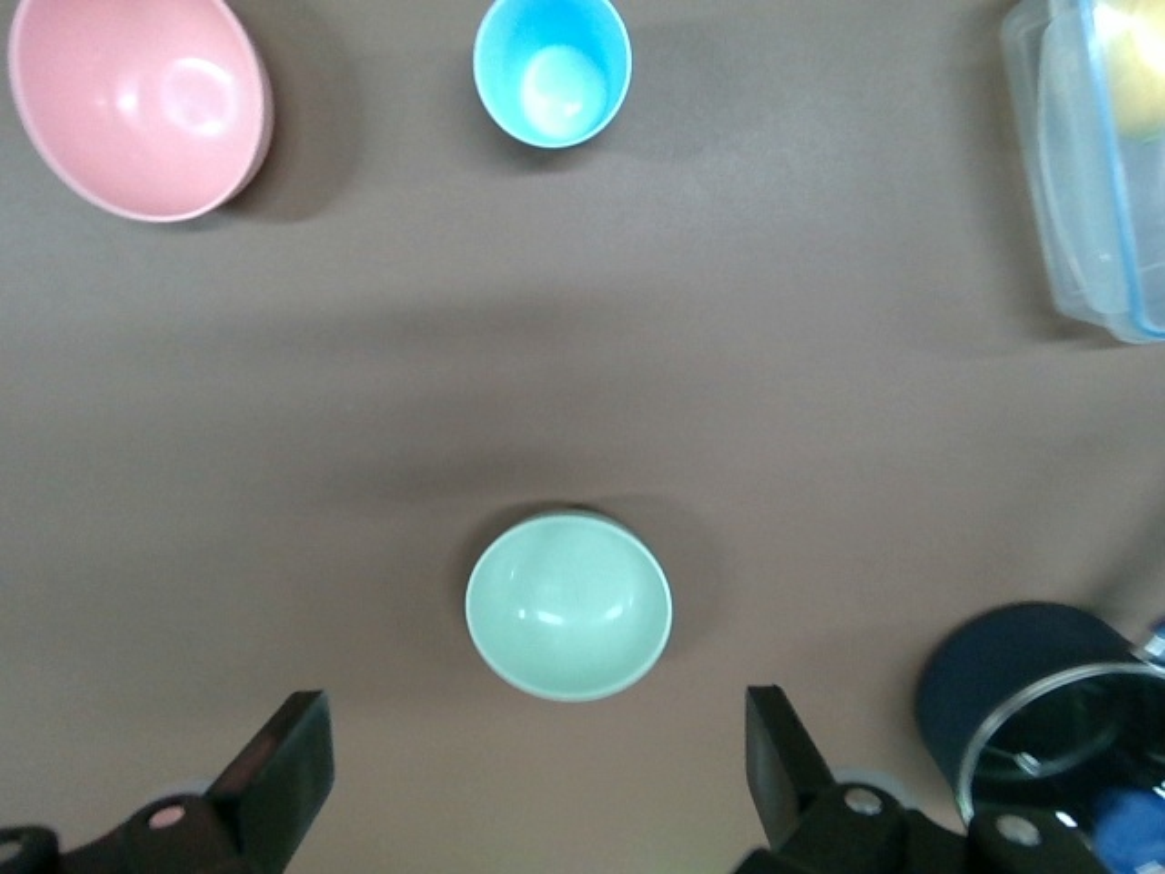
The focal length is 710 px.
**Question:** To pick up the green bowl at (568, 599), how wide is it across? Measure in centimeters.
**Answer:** The green bowl at (568, 599): about 13.8 centimeters.

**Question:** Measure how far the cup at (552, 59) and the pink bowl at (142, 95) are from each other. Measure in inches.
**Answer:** Just about 9.6 inches.

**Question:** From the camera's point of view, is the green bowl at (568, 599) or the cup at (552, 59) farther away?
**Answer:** The green bowl is further.

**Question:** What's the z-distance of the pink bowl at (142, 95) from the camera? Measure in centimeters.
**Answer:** About 41.2 centimeters.

